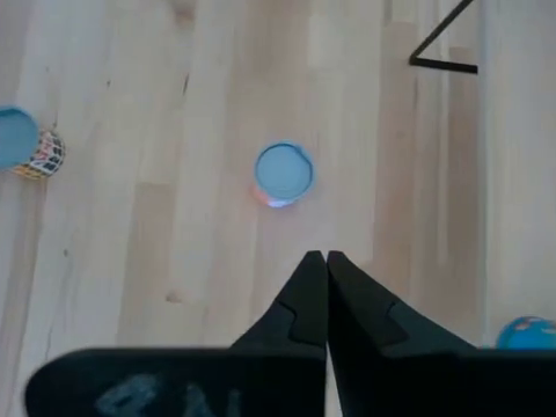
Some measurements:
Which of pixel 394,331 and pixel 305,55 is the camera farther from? Pixel 305,55
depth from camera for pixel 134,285 41.2 centimeters
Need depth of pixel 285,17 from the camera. 47.2 centimeters
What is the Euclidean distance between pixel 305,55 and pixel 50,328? 43.4 centimeters
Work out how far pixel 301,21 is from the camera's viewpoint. 47.4 centimeters
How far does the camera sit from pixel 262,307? 42.6 centimeters
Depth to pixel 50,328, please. 39.7 centimeters
